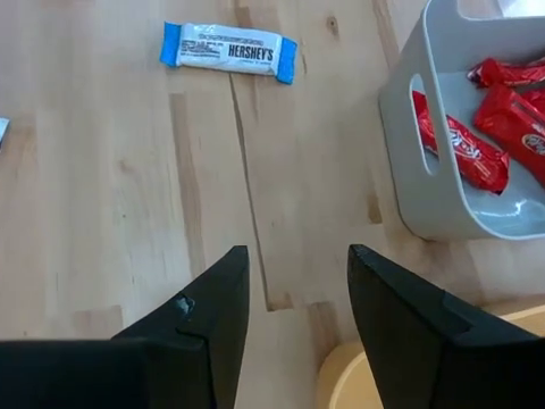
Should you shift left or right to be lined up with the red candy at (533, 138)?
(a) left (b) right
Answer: b
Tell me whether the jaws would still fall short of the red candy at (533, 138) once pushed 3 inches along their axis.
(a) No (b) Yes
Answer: b
